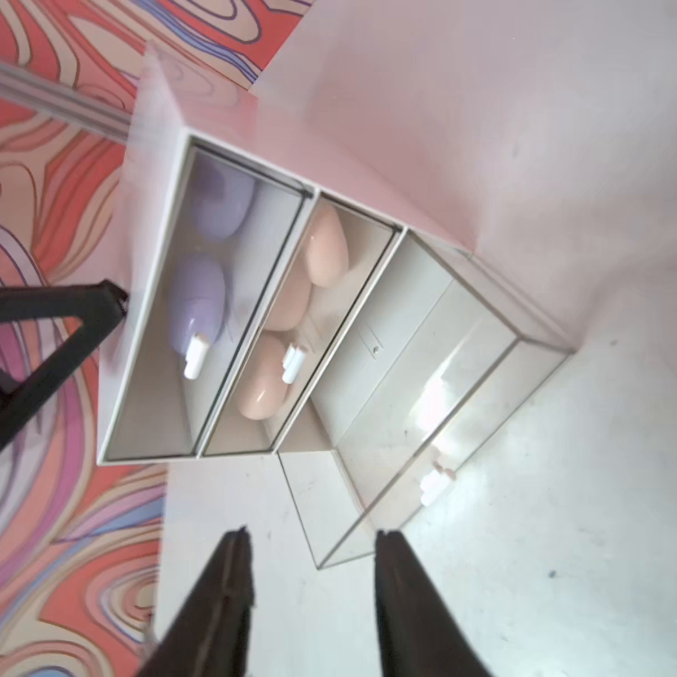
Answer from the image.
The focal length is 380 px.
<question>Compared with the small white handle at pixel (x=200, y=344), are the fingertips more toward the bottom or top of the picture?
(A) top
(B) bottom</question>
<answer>(B)</answer>
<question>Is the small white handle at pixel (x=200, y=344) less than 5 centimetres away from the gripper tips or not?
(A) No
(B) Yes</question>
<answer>(A)</answer>
